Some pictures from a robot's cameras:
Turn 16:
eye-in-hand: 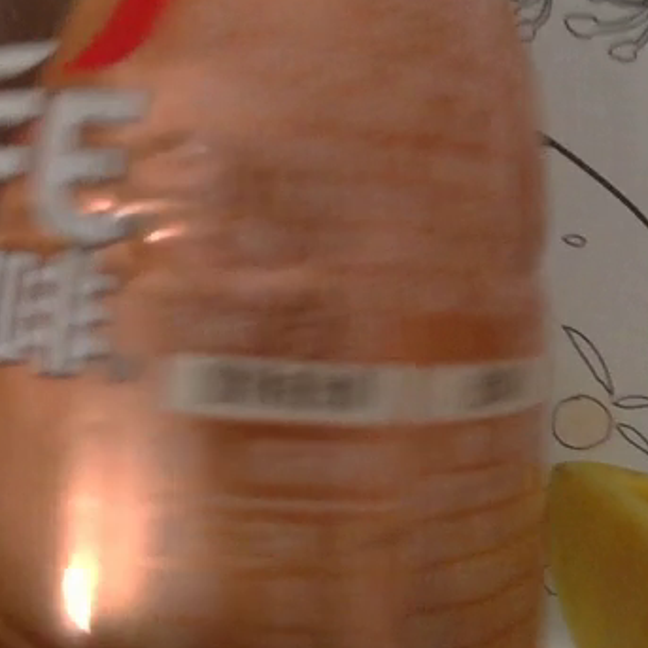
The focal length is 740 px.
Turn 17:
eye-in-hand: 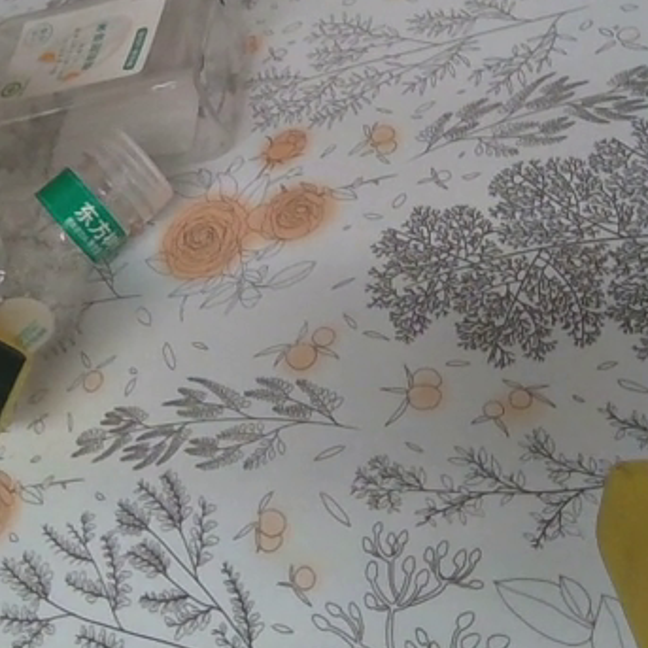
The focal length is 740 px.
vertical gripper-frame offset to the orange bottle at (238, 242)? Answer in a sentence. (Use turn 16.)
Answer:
Jog 1.7 inches up.
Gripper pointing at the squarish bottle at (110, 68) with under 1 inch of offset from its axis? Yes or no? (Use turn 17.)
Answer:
No.
